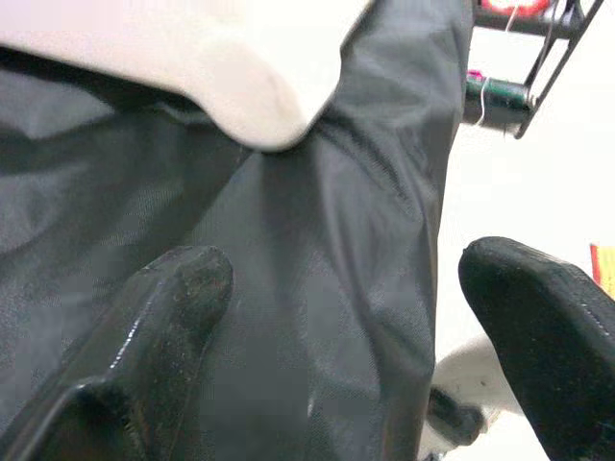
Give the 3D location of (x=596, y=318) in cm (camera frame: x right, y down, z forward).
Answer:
(4.5, 1.4, 6.2)

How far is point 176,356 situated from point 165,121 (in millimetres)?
124

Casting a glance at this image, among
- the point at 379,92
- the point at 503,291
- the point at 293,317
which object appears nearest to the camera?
the point at 503,291

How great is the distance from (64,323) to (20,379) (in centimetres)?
1.7

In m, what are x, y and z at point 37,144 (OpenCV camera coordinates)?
(-0.107, -0.034, 0.155)

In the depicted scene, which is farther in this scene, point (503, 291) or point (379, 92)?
point (379, 92)

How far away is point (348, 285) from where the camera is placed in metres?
0.125

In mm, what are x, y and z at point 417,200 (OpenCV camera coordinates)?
(41, -12, 150)

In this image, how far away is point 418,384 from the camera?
11.6 centimetres

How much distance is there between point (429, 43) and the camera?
0.214 metres

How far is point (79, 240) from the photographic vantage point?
13.0cm

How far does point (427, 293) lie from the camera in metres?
0.132

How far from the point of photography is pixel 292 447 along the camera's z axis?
0.098 metres

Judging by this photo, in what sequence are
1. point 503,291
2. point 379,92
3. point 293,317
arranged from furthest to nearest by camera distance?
point 379,92
point 293,317
point 503,291

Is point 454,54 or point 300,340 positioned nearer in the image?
point 300,340

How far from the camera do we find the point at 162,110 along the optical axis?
170 mm

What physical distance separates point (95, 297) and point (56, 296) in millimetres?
11

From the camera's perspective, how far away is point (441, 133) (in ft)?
0.596

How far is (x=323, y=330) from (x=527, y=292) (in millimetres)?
57

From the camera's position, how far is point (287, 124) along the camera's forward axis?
0.465ft

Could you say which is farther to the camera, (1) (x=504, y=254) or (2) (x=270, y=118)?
(2) (x=270, y=118)

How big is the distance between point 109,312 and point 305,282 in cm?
6.8
